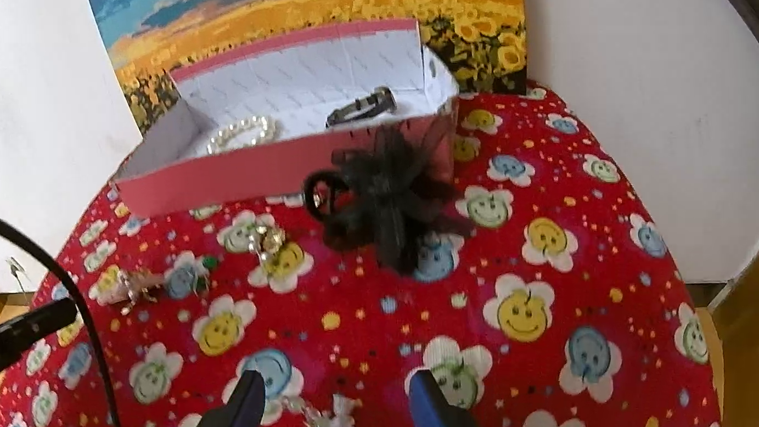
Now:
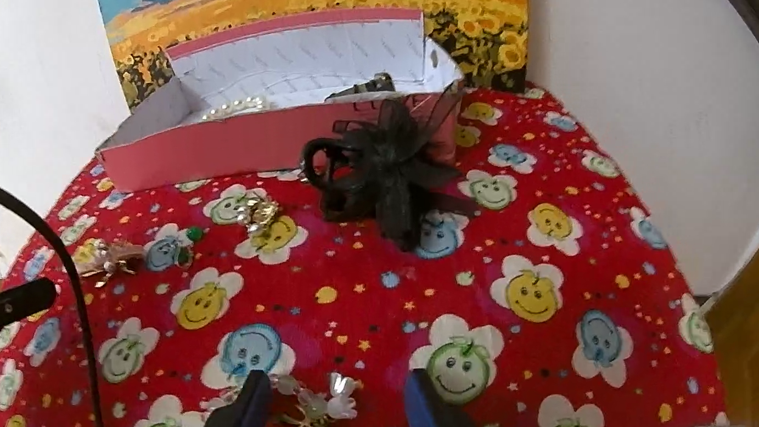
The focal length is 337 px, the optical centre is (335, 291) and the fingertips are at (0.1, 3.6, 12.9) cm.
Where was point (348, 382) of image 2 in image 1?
[348, 401]
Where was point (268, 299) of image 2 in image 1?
[278, 326]
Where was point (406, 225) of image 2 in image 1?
[400, 255]
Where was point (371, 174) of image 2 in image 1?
[367, 205]
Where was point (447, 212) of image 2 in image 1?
[444, 234]
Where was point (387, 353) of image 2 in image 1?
[384, 375]
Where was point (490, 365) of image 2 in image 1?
[479, 384]
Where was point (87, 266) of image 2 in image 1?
[111, 294]
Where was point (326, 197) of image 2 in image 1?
[328, 228]
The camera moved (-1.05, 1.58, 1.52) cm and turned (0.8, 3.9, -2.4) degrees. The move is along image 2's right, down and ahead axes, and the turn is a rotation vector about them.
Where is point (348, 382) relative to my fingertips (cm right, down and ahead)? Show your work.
Match in image 1: (348, 401)
Lens distortion: small
With the camera's turn undone = (348, 401) rotated by (-0.8, -3.9, 2.4) degrees = (320, 406)
Disparity in x = 320 − 348 = -28 px
Pixels from centre = 320 − 335 = -15 px
Depth = (focal length × move right − pixels from centre × move ahead) / disparity = (337 × (-1.05) − (-15) × 1.52) / (-28) = (-353.85 − (-22.8)) / (-28) = -331.05 / (-28) = 11.8 cm
Right of the camera = (x − centre x) × depth / focal length = (348 − 335) × 11.8 / 337 = 0.5 cm
Down from the camera = (y − centre y) × depth / focal length = (382 − 291) × 11.8 / 337 = 3.2 cm
Offset = (right, down, depth) − fingertips = (0.5, 3.2, 11.8) − (0.1, 3.6, 12.9) = (0.4, -0.4, -1.1) cm
Between the fingers? yes
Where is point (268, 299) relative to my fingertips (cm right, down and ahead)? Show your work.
Match in image 1: (278, 326)
Lens distortion: small
With the camera's turn undone = (278, 326) rotated by (-0.8, -3.9, 2.4) degrees = (252, 328)
Disparity in y = 328 − 299 = 29 px
Pixels from centre = 328 − 291 = 37 px
Depth = (focal length × move down − pixels from centre × move ahead) / disparity = (337 × 1.58 − 37 × 1.52) / 29 = (532.46 − 56.24) / 29 = 476.22 / 29 = 16.4 cm
Right of the camera = (x − centre x) × depth / focal length = (268 − 335) × 16.4 / 337 = -3.3 cm
Down from the camera = (y − centre y) × depth / focal length = (299 − 291) × 16.4 / 337 = 0.4 cm
Offset = (right, down, depth) − fingertips = (-3.3, 0.4, 16.4) − (0.1, 3.6, 12.9) = (-3.4, -3.2, 3.5) cm
Between the fingers? no
